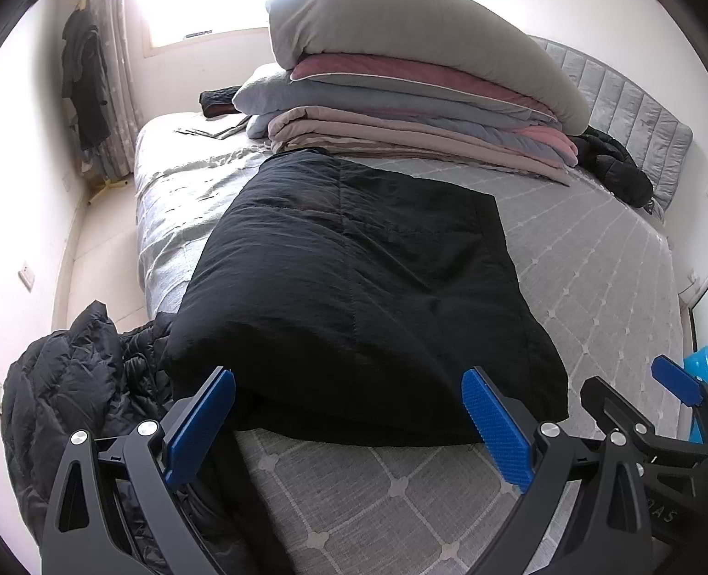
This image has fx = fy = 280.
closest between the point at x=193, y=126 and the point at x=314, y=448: the point at x=314, y=448
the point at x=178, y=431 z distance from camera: 6.5 centimetres
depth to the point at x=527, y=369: 16.4 centimetres
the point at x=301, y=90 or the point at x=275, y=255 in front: the point at x=275, y=255
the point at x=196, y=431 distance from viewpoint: 7.2 centimetres
